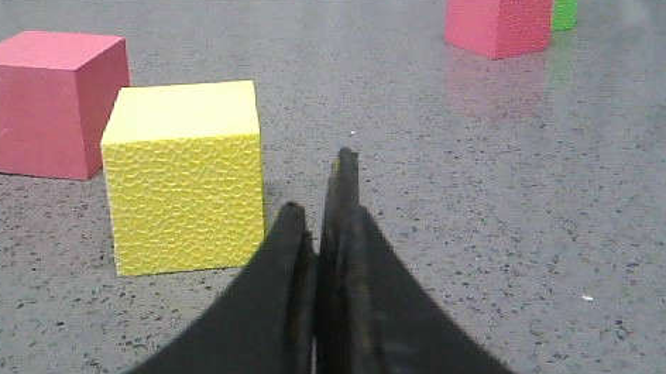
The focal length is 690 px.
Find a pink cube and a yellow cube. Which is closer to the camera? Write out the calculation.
Pink cube: pixel (41, 86), depth ≈ 34.4 cm
Yellow cube: pixel (182, 163), depth ≈ 26.5 cm
Comparison: 26.5 < 34.4
Closer to the camera: yellow cube
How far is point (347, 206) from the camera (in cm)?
11.4
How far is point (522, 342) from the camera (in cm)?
24.3
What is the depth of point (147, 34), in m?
0.63
